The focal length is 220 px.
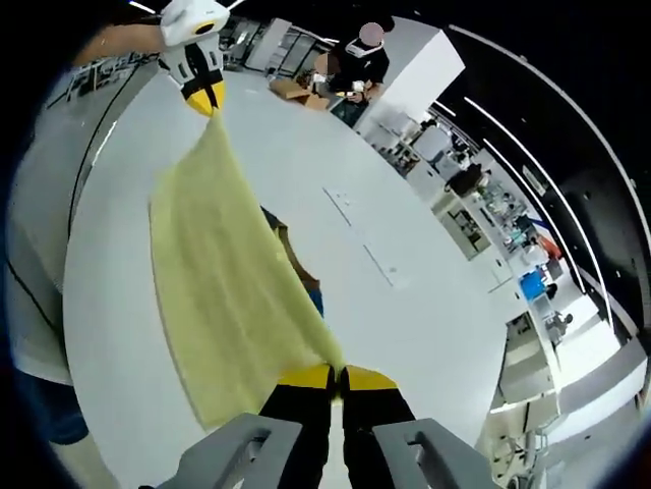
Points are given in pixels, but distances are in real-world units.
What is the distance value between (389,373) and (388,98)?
9.383ft

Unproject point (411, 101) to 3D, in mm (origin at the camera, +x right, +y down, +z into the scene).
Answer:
(1030, -2190, 2145)

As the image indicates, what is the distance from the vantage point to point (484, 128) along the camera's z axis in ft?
12.87

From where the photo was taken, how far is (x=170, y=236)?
0.727 ft

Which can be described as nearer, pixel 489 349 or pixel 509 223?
pixel 489 349

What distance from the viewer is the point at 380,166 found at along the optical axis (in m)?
0.90

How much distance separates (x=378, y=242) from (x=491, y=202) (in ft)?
18.47

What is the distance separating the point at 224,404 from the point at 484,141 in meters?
6.93

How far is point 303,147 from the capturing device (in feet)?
2.02

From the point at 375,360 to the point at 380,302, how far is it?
0.380ft

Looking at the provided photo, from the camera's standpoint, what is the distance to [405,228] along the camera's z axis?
2.077 feet

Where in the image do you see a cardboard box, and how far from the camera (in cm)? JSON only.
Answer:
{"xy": [295, 92], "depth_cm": 90.3}

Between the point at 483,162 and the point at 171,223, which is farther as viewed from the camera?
the point at 483,162

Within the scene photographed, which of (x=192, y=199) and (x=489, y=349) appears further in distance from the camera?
(x=489, y=349)

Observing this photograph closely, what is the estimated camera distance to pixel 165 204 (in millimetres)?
240

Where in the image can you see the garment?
(219, 275)

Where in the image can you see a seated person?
(356, 56)

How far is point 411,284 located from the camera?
1.571 feet

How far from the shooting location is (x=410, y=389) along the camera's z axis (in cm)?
30.8

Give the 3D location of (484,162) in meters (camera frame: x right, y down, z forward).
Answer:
(4.333, -2.942, 4.595)
